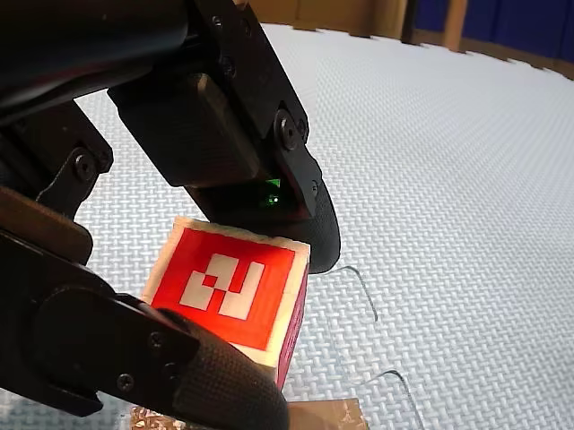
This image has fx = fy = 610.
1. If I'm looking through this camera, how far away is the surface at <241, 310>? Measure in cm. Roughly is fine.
The camera is 13 cm from the surface at <241, 310>.
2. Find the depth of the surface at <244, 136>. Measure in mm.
Around 120 mm.
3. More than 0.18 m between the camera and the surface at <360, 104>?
yes
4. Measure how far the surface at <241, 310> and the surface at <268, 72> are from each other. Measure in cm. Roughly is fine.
That's roughly 5 cm.
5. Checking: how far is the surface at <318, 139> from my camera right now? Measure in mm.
Somewhere near 342 mm.
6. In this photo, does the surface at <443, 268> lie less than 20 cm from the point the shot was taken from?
no
